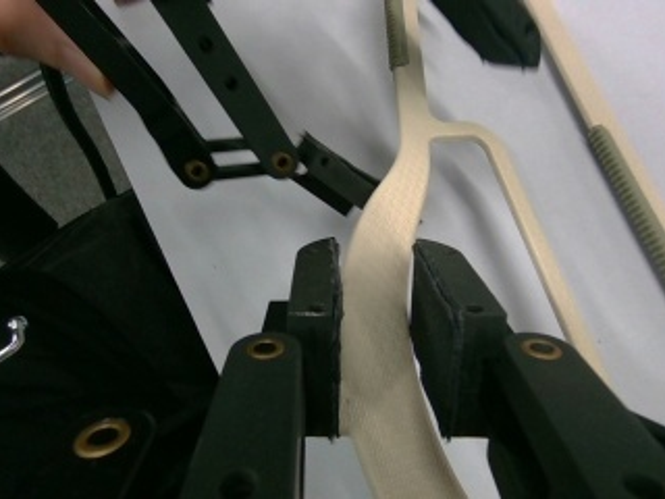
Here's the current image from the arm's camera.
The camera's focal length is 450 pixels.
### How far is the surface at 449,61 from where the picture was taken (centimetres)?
The camera is 18.8 centimeters from the surface at 449,61.

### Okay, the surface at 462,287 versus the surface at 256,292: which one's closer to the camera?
The closer one is the surface at 462,287.

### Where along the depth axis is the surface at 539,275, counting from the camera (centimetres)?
Approximately 14.9 centimeters.

